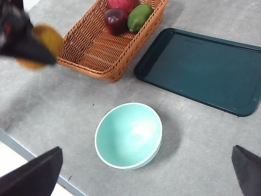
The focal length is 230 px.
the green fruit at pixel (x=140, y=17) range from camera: 542 millimeters
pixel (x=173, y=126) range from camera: 434 millimeters
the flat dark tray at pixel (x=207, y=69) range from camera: 473 millimeters
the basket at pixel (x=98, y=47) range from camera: 609 millimeters
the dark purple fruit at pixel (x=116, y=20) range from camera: 559 millimeters
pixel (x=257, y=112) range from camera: 396 millimeters
